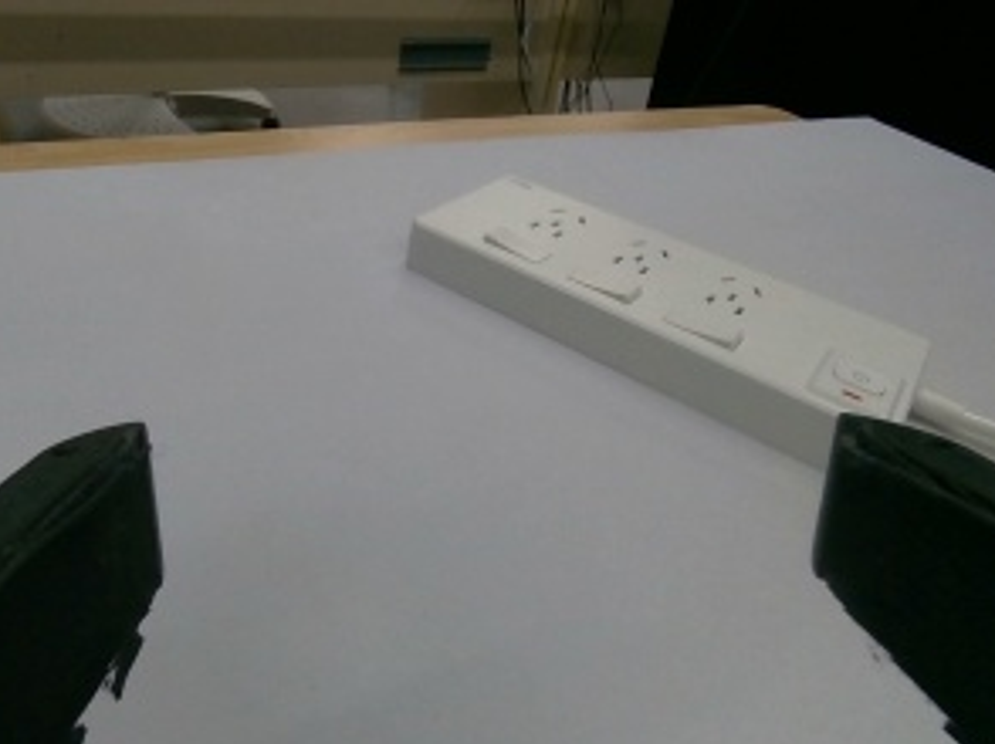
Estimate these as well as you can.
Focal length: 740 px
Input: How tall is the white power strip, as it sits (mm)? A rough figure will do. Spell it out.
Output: twenty-seven millimetres
